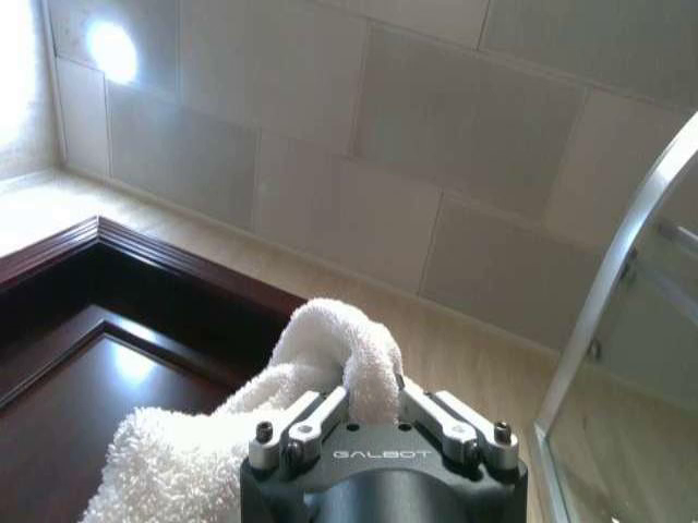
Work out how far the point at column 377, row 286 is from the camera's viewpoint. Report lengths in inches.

45.6 in

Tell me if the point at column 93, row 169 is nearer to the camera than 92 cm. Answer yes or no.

no

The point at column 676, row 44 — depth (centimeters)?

77.6 cm

